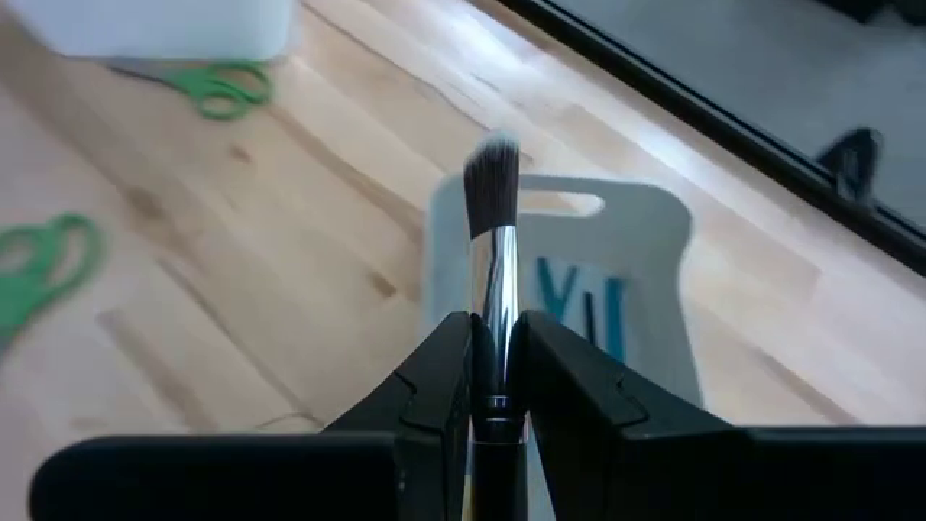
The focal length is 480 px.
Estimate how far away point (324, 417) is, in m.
0.254
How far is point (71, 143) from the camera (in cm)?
31.8
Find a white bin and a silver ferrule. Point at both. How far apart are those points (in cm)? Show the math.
White bin: pixel (168, 29), depth ~ 33.2 cm
Silver ferrule: pixel (494, 255), depth ~ 10.4 cm
Offset in the image plane ~ 26.8 cm
Depth offset = 33.2 - 10.4 = 22.8 cm
Straight-line distance = sqrt(offset in the image plane**2 + depth offset**2) = sqrt(26.8**2 + 22.8**2) = 35.2 cm
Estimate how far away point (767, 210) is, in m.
0.356
